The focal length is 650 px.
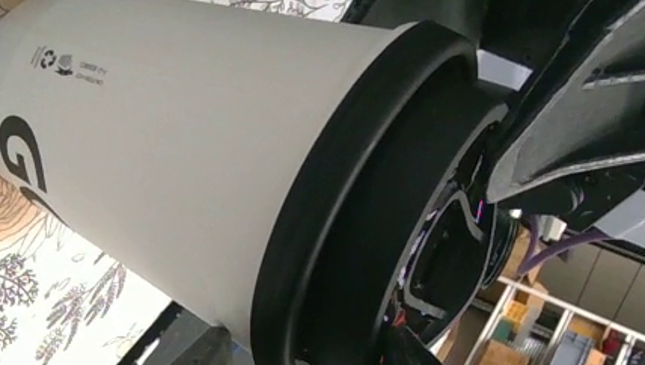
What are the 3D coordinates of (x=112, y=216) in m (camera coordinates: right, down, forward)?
(-0.047, 0.008, 0.144)

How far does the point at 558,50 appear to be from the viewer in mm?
150

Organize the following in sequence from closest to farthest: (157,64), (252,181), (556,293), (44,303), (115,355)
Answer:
1. (252,181)
2. (157,64)
3. (44,303)
4. (115,355)
5. (556,293)

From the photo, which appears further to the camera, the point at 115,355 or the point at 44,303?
the point at 115,355

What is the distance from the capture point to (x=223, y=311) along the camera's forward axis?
0.419ft

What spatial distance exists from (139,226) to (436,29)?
0.073m

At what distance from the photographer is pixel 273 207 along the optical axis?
0.378ft

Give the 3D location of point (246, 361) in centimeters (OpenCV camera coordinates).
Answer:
(-4.3, 10.2, 36.0)

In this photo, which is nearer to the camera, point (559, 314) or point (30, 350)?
point (30, 350)

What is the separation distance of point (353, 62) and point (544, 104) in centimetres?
5.0

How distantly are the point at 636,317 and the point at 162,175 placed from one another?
169.42 inches

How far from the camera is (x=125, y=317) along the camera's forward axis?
25.9cm

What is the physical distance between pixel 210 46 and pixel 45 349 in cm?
14.3

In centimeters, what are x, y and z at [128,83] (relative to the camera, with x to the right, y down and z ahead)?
(-4.1, -2.1, 14.1)

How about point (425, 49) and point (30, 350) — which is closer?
point (425, 49)

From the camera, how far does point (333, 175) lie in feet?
0.365

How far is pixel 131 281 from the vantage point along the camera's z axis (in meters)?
0.255

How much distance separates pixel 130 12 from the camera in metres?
0.157

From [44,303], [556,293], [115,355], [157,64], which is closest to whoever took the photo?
[157,64]

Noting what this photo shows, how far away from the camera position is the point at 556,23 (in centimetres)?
21.2

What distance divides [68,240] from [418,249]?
0.137m

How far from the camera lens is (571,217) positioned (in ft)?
1.217

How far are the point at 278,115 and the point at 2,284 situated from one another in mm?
128
